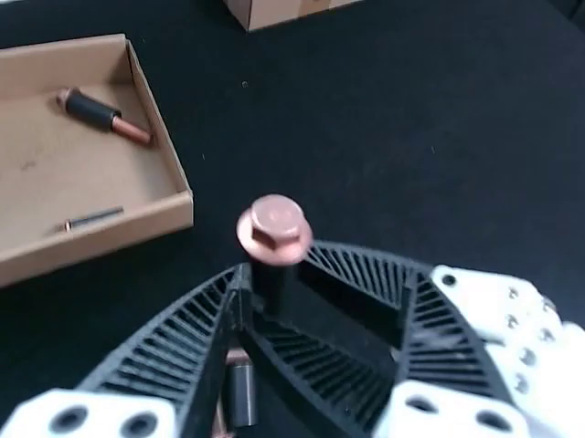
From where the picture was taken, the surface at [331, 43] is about 420 mm away.
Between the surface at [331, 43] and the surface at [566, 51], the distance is 316 mm.
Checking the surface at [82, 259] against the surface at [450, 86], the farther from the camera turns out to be the surface at [450, 86].
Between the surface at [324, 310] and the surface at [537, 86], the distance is 374 mm.
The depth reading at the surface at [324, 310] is 290 mm.
